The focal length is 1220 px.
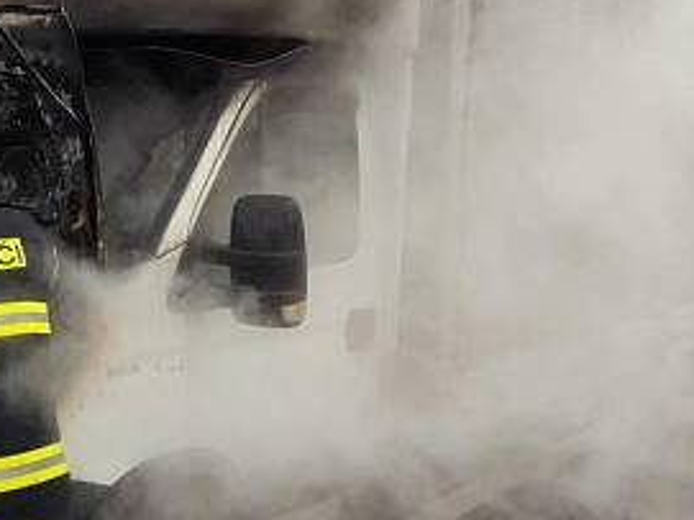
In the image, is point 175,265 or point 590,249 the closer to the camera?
point 175,265

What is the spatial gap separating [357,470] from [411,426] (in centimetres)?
27

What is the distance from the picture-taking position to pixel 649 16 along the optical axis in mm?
6463

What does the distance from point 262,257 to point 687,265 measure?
464 cm

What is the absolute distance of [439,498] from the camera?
490 cm

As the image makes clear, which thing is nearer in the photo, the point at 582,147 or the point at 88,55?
the point at 88,55

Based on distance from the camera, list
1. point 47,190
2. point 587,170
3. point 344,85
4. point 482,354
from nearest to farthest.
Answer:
point 47,190
point 344,85
point 482,354
point 587,170

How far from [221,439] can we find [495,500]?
2543mm

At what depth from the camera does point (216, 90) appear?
374cm

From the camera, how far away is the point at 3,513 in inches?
105

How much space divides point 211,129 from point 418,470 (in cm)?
175

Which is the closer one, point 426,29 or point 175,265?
point 175,265

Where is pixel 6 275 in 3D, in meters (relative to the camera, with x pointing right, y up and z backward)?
(-0.77, -0.04, -2.71)

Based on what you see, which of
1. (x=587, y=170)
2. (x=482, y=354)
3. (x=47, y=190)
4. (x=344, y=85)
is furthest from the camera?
(x=587, y=170)

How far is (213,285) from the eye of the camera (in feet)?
11.7

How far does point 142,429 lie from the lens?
341cm

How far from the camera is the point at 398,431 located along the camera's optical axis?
451 centimetres

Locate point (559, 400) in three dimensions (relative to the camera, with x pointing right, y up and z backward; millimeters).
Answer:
(968, -647, -5801)

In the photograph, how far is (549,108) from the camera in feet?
17.1

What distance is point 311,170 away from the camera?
4.03 metres

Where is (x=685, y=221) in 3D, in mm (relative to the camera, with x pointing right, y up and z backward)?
(1926, 224, -7307)

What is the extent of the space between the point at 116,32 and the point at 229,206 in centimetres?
66

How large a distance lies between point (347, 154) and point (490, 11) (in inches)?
35.1
